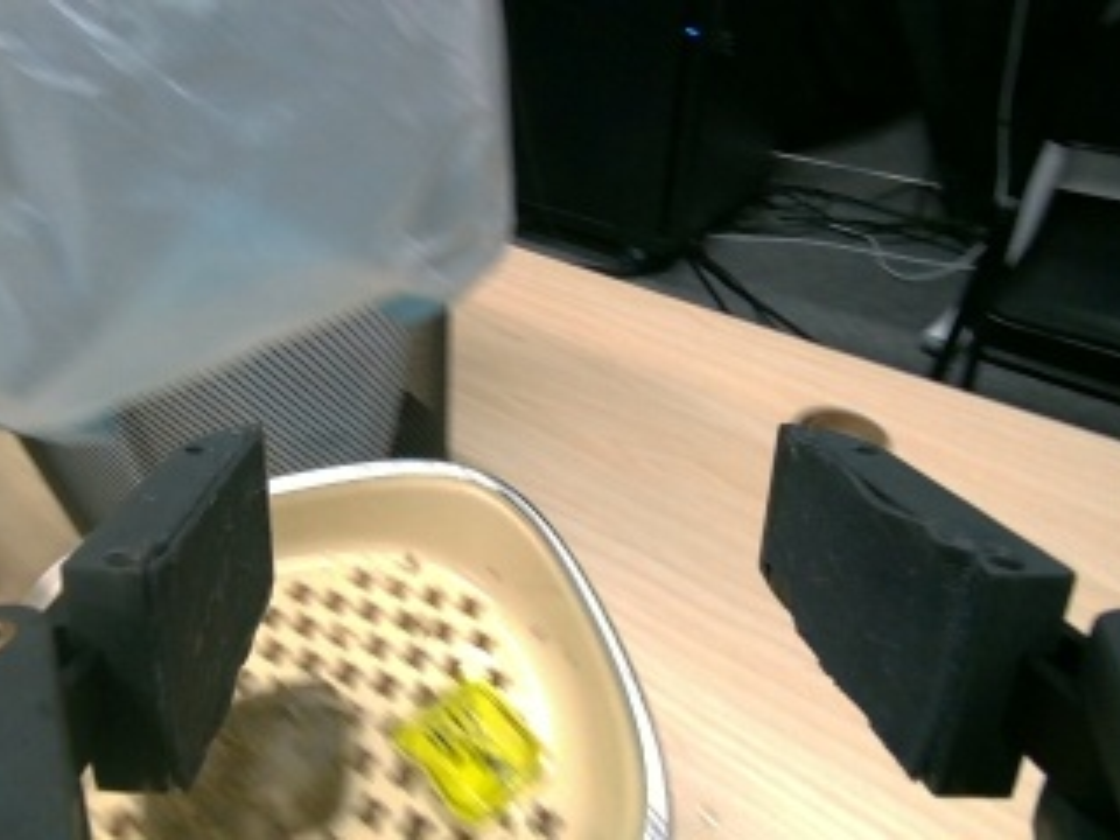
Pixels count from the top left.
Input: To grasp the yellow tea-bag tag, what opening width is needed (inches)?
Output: 1.0
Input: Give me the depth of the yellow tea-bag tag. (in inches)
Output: 7.3
